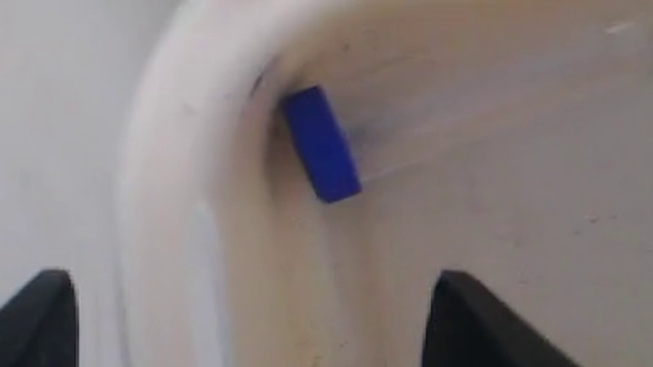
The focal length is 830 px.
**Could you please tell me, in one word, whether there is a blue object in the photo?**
Yes

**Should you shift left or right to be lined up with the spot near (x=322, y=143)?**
right

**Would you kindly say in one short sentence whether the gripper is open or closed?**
The gripper is open.

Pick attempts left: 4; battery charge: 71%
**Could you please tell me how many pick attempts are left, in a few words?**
4 pick attempts

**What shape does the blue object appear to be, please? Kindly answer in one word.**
Rectangular

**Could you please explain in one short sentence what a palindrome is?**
A palindrome is a word or phrase that reads the same forwards and backwards.

